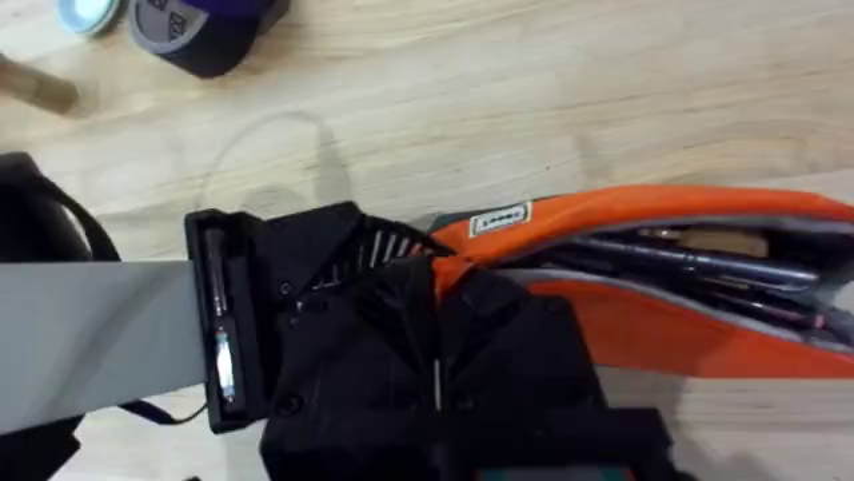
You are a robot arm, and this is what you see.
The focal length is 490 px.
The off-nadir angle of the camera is 22°.
